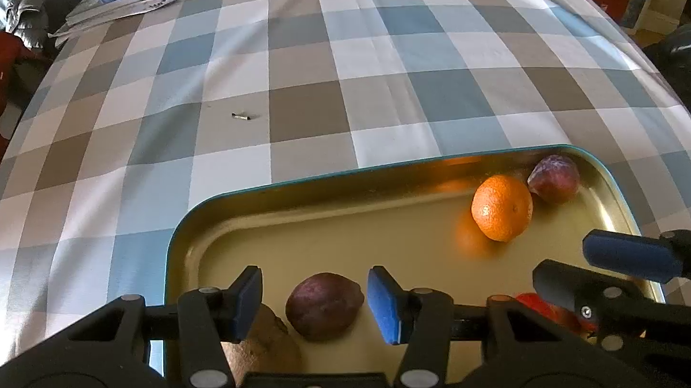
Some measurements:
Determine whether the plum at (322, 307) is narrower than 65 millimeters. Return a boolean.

True

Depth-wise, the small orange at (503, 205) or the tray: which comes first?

The small orange

